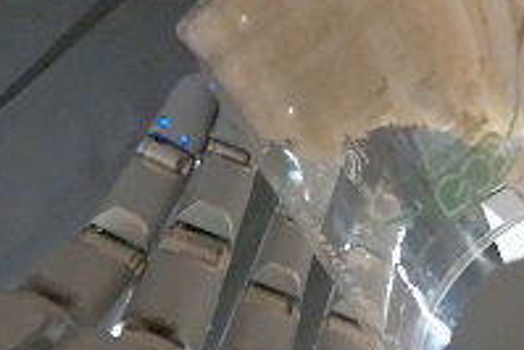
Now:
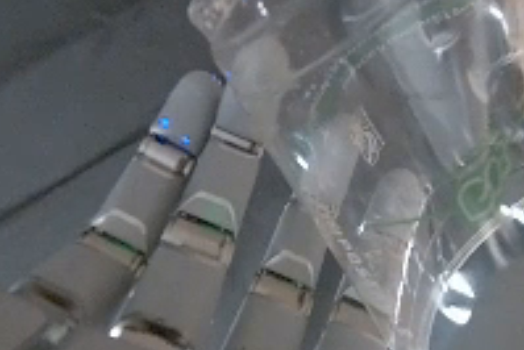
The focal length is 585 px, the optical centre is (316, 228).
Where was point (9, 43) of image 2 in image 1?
out of view
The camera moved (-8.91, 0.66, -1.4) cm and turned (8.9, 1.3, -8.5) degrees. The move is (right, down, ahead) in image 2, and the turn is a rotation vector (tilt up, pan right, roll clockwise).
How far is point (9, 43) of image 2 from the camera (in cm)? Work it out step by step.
In image 1: out of view, so can't triangulate
Depth ≈ 43.8 cm
